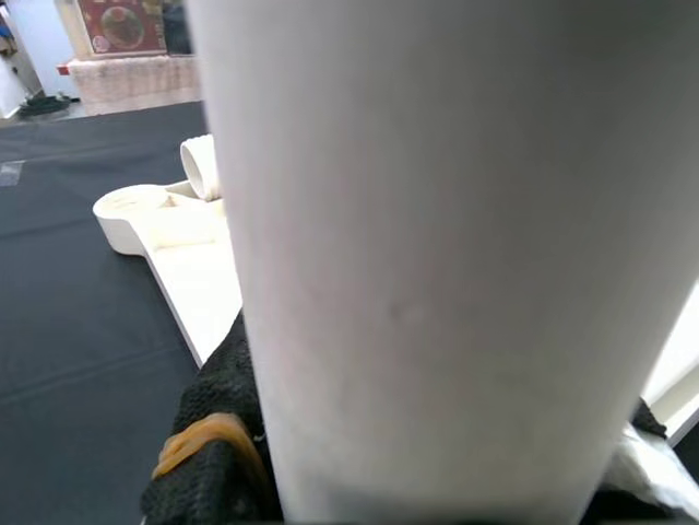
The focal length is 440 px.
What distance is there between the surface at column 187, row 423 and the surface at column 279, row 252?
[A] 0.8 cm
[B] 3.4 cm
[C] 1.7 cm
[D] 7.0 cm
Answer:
[B]
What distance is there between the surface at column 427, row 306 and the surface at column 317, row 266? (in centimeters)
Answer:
1.3 cm
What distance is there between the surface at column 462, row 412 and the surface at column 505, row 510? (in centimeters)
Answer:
2.2 cm
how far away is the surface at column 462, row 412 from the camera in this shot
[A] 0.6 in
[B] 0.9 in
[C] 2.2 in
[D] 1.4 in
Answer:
[C]
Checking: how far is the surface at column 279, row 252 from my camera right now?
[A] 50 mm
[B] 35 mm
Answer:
[A]
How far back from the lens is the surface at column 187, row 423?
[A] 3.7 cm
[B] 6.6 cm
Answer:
[B]
